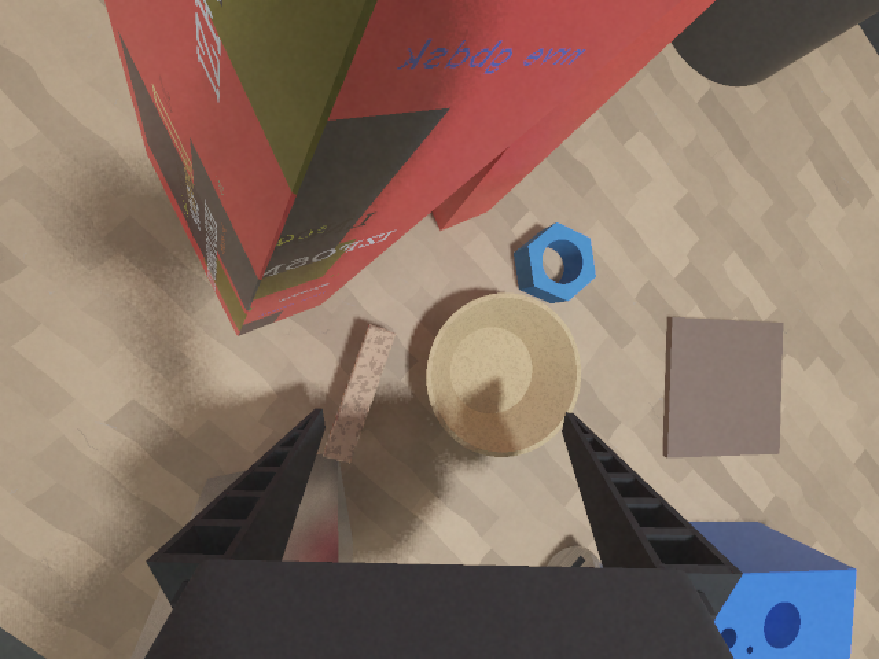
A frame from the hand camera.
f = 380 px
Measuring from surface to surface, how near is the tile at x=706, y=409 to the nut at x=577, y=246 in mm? 70 mm
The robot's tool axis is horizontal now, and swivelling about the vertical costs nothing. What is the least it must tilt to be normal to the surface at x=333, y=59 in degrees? 21°
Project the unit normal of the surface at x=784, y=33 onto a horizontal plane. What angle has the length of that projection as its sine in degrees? 89°
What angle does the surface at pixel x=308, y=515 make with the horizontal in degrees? 69°
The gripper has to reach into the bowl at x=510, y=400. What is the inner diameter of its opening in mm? 79 mm
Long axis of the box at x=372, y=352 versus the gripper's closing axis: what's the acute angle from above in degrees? 71°
